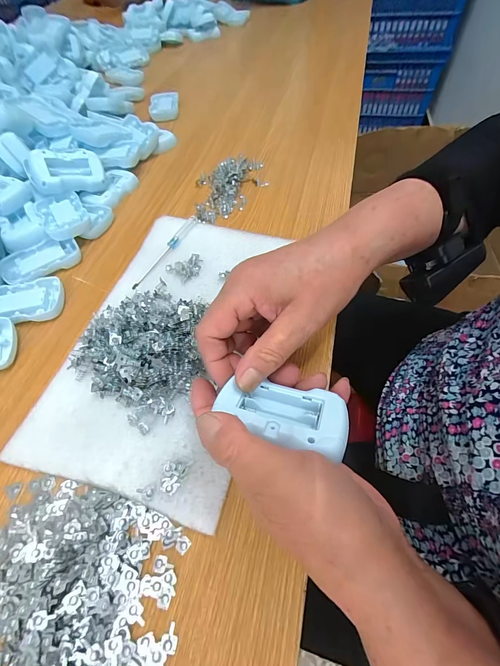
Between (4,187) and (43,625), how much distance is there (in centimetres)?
46.9

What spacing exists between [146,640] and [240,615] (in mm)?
60

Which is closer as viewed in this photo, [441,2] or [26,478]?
[26,478]

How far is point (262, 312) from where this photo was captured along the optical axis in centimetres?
20.5

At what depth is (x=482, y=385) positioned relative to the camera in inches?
9.09

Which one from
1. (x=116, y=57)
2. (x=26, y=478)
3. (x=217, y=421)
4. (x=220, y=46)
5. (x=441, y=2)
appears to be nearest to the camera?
(x=217, y=421)

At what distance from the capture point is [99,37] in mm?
743

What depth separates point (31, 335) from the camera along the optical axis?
13.08 inches

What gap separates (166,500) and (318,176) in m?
0.46

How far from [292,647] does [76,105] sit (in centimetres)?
76.2

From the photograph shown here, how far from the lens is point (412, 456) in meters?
0.29

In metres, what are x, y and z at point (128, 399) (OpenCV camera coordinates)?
(-0.105, 0.057, 0.270)

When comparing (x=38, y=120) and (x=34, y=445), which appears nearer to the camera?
(x=34, y=445)

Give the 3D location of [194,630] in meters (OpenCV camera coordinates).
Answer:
(-0.035, 0.186, 0.196)

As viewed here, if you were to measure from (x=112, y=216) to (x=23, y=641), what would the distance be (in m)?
0.42

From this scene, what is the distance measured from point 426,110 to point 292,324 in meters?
2.32

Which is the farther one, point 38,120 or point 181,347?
point 38,120

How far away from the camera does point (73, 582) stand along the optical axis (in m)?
0.20

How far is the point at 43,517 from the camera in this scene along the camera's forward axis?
9.09 inches

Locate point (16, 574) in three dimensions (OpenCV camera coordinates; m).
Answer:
(-0.157, 0.162, 0.210)

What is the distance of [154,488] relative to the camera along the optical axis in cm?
23.2

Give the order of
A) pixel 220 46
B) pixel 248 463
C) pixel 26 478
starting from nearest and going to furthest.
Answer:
pixel 248 463
pixel 26 478
pixel 220 46

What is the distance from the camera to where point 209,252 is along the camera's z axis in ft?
1.23
